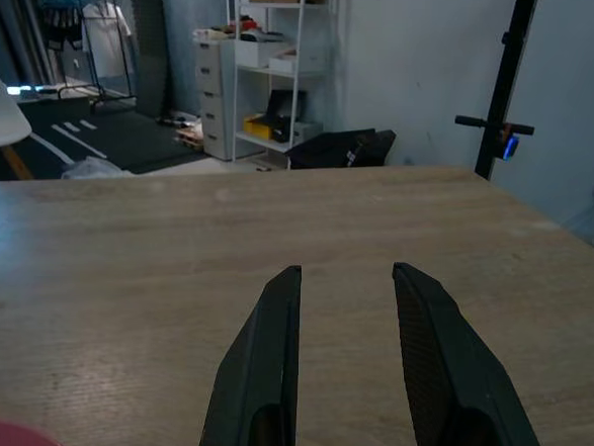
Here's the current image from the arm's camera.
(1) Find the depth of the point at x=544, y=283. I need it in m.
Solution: 0.347 m.
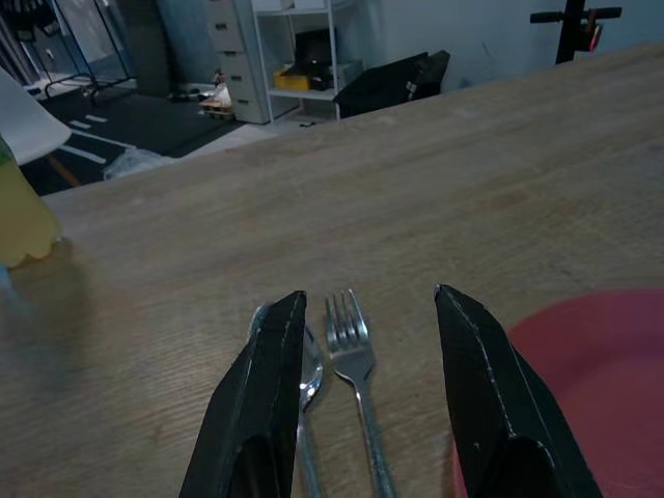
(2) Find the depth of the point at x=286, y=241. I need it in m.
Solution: 0.317 m.
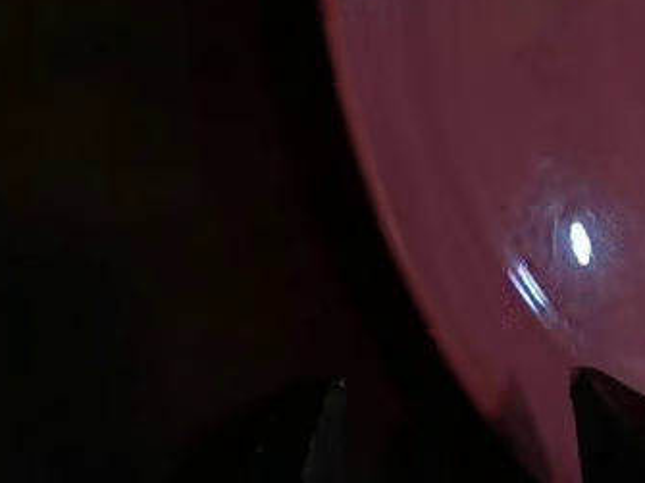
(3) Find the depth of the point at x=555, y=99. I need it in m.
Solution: 0.162 m.
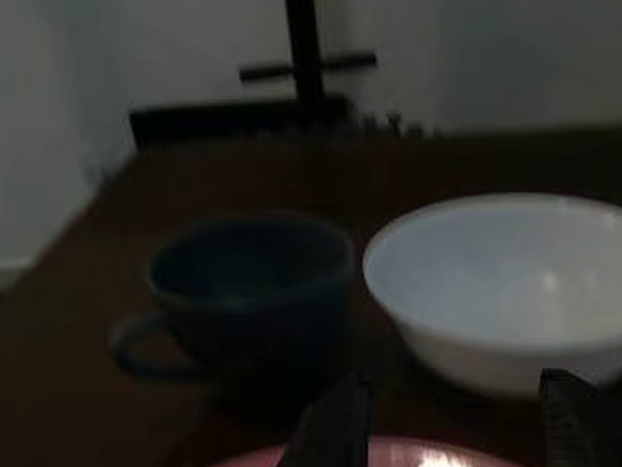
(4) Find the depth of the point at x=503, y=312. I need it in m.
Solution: 0.371 m.
